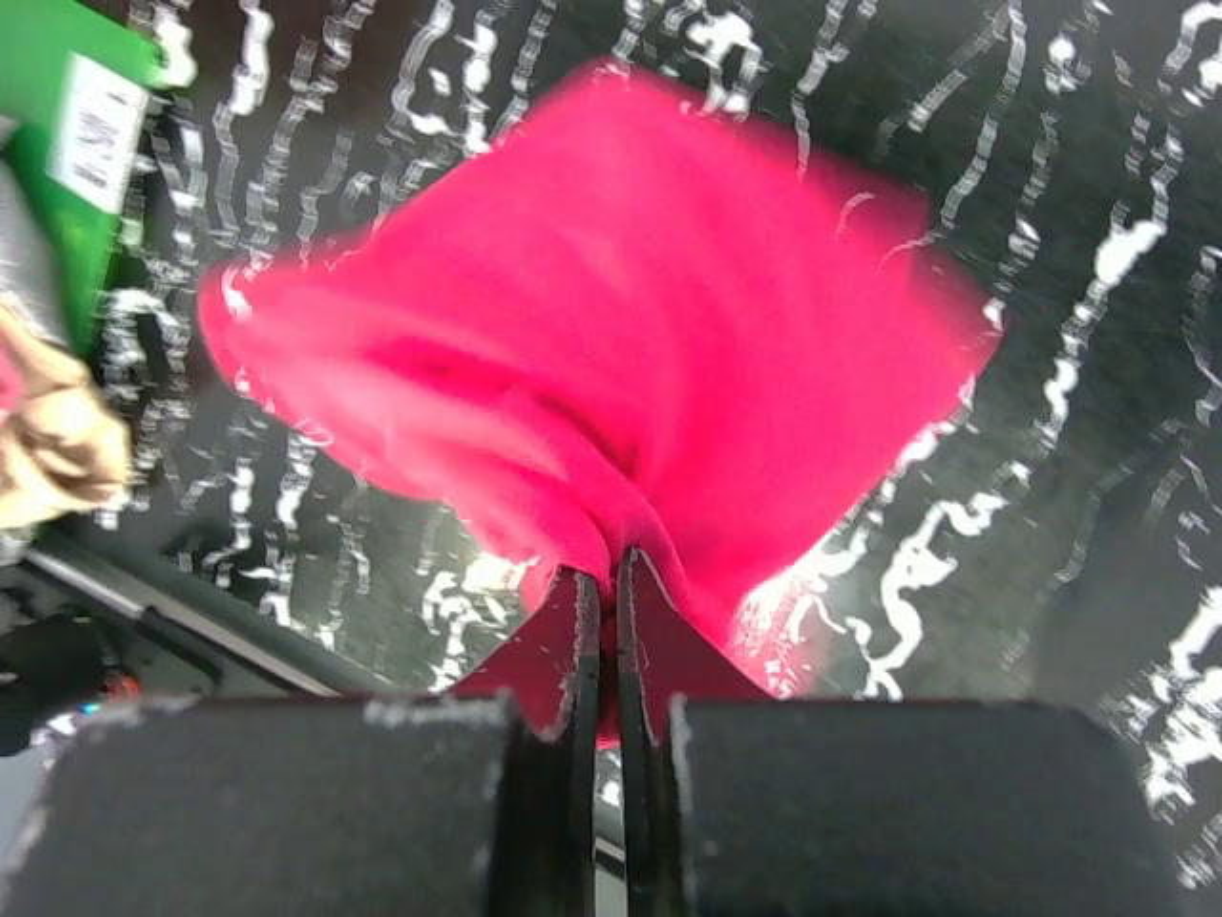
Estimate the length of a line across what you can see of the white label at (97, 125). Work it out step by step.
Real size ≈ 7.0 cm
Endpoints: (80, 195), (111, 71)
Apparent size = √((111 − 80)² + (195 − 71)²) = 128 px
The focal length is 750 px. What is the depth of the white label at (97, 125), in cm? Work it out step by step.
Distance from the camera = focal length × real size / apparent size = 750 × 7.0 / 128 = 41.0 cm
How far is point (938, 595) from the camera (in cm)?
35.1
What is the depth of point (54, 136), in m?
0.420
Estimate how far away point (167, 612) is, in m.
0.485
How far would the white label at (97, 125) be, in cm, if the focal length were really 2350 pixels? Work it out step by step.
Distance from the camera = focal length × real size / apparent size = 2350 × 7.0 / 128 = 128.5 cm
